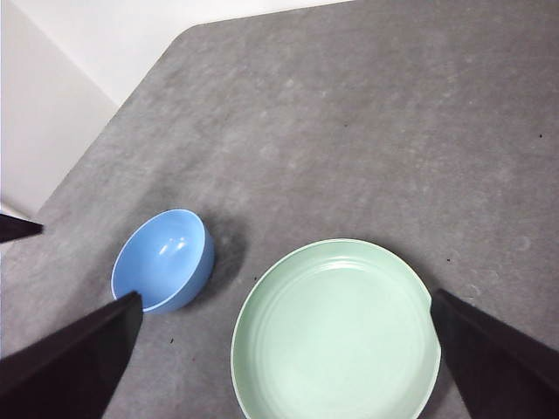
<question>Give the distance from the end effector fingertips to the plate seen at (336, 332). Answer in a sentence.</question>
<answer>Measured from the fingertips, the plate seen at (336, 332) is 283 millimeters away.</answer>
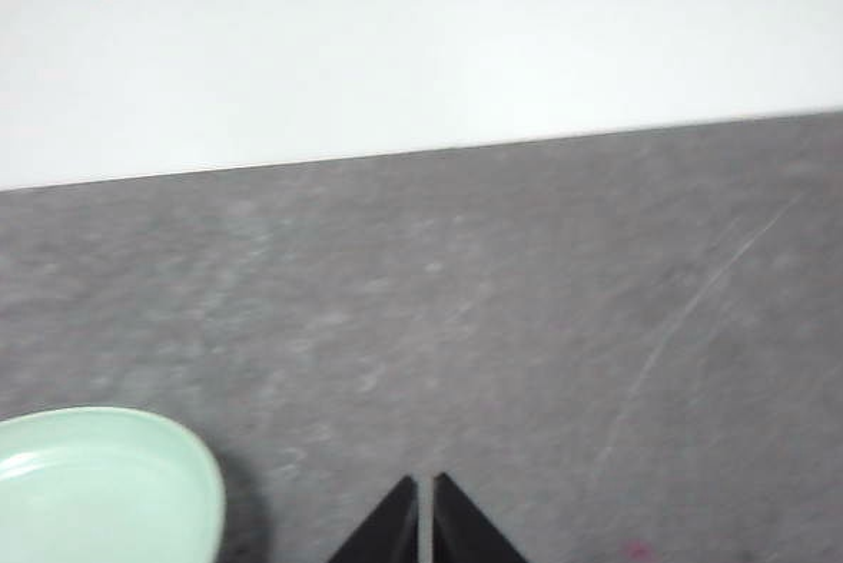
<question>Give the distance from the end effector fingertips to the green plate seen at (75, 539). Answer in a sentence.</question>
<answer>Measured from the fingertips, the green plate seen at (75, 539) is 235 millimeters away.</answer>
